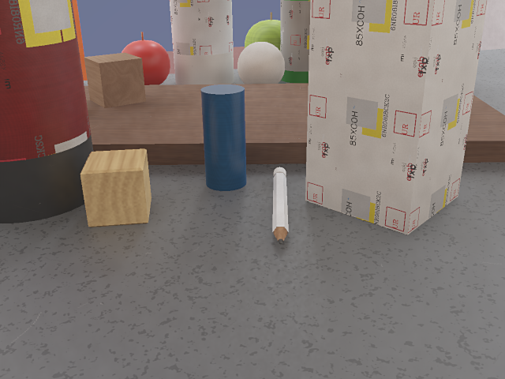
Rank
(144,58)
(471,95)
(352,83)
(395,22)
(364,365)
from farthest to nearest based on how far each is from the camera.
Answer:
(144,58), (471,95), (352,83), (395,22), (364,365)

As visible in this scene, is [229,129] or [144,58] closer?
[229,129]

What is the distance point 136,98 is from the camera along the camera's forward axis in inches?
20.68

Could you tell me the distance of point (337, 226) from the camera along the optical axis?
31.7 cm

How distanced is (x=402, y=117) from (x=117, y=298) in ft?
0.566

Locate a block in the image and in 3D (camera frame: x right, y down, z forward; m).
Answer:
[115, 79], at (-0.130, -0.105, 0.507)

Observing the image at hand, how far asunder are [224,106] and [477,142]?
19.9 centimetres

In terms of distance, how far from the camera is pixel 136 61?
51.3 centimetres

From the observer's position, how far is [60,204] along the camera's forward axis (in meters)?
0.336

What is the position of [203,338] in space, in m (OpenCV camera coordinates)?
(-0.021, 0.063, 0.225)

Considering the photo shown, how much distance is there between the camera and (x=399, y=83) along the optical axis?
0.915ft

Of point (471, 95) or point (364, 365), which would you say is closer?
point (364, 365)

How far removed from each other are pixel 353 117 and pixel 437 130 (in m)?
0.047

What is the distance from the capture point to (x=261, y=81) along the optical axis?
61.6 cm

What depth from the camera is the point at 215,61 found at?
2.136ft

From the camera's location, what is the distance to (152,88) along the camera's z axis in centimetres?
58.7

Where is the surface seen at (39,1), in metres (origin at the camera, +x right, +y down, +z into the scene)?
(-0.117, -0.104, 0.294)

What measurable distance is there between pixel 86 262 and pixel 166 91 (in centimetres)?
31.9
